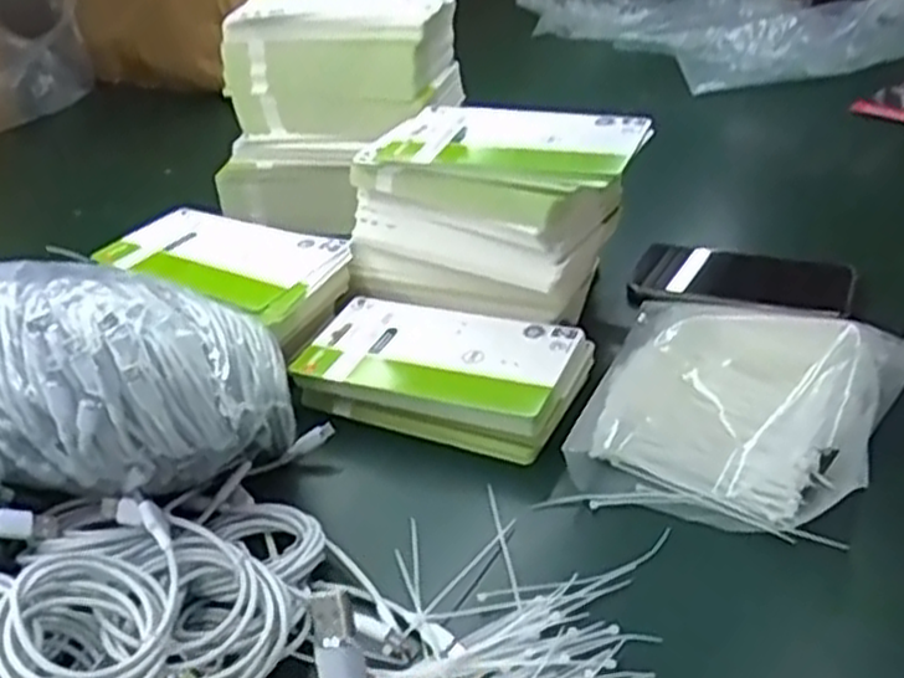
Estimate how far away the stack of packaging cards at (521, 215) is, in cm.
70.8
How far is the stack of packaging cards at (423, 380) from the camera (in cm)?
65.1
